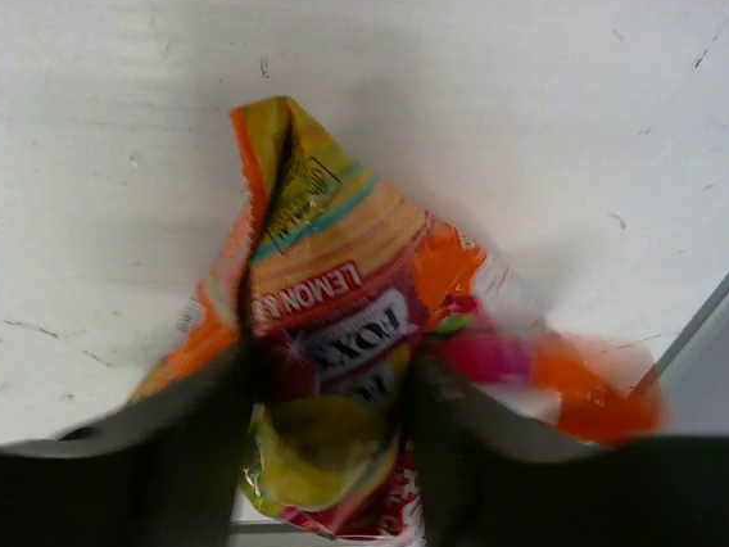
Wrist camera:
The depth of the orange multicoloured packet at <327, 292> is 11.1 cm.
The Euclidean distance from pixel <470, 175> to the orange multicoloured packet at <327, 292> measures 5.2 cm.
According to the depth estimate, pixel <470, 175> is 13.4 cm from the camera.
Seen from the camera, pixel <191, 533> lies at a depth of 8.2 cm.
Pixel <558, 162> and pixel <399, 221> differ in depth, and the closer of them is pixel <399, 221>.
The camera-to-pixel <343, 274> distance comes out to 11.0 cm.
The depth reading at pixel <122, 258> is 14.0 cm.
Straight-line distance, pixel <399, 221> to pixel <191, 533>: 7.4 cm.
